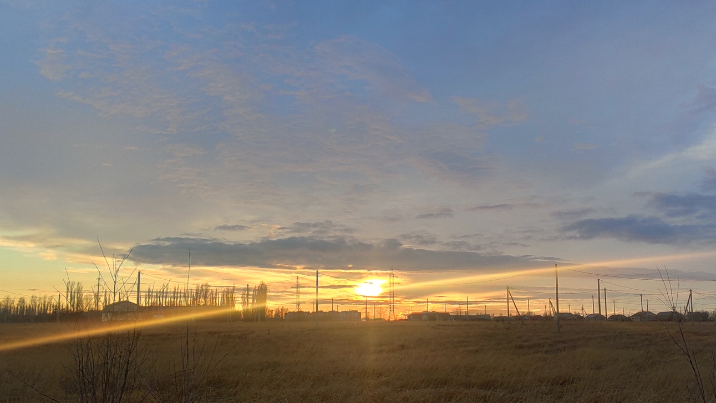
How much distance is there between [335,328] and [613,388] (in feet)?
168

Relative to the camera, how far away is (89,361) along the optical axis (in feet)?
23.1

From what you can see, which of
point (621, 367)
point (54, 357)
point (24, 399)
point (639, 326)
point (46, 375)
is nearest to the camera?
point (24, 399)

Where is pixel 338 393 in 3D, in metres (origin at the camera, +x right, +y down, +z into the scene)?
(-0.39, 3.69, 10.50)

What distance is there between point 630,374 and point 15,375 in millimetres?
14981

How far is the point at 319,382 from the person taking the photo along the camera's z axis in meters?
13.0

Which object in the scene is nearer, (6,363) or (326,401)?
(326,401)

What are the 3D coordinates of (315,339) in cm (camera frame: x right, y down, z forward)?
(-274, 889, 3515)

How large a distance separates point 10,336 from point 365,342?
29060 mm

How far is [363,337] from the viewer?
3752 cm

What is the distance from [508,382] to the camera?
13055 millimetres

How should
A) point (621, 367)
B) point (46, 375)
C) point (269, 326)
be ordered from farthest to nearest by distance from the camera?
point (269, 326) → point (621, 367) → point (46, 375)

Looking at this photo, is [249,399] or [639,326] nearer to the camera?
[249,399]

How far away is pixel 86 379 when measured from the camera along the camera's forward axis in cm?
705

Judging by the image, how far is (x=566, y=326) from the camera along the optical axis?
52889mm

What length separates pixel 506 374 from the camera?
1433 cm

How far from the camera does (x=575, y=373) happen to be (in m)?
14.4

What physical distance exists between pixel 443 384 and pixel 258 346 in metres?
15.7

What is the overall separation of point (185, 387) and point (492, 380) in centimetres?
894

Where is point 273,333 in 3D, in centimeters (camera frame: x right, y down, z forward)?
(-683, 1082, 4455)

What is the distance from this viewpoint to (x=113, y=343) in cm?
761

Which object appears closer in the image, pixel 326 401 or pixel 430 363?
pixel 326 401

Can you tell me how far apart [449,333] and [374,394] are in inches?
1348
